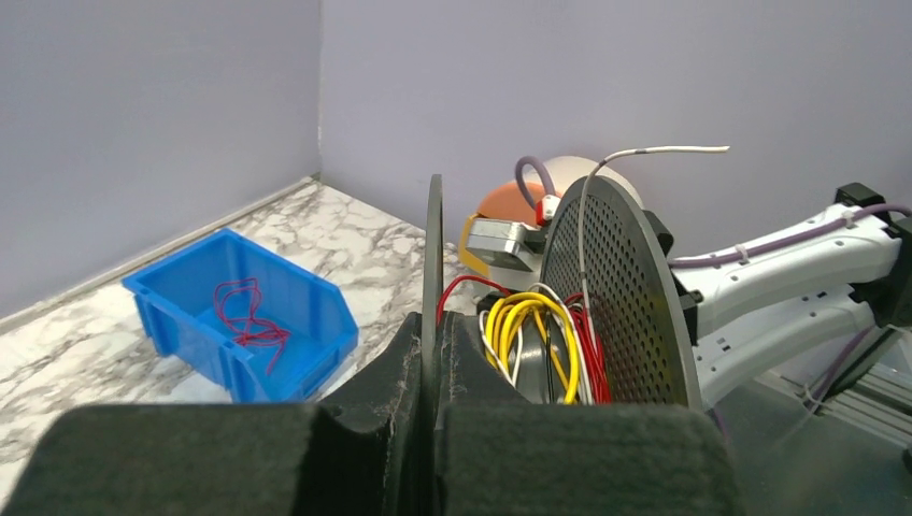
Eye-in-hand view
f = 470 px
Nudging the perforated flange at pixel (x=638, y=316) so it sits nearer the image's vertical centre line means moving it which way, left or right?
Left

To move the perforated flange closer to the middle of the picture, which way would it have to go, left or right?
Left

